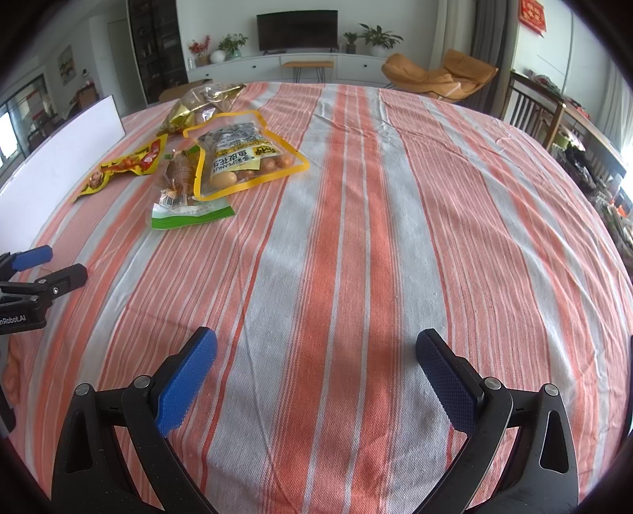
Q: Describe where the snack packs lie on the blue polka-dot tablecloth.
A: The cloth is not blue with polka dots but striped in orange-red and white, and the snack packs lie toward its far left side.
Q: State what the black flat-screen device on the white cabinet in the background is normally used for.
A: It is a television, normally used for watching shows and videos.
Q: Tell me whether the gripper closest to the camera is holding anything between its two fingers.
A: No, there is nothing between its fingers except the view of the striped cloth.
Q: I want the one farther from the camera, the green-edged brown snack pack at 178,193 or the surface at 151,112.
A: surface at 151,112
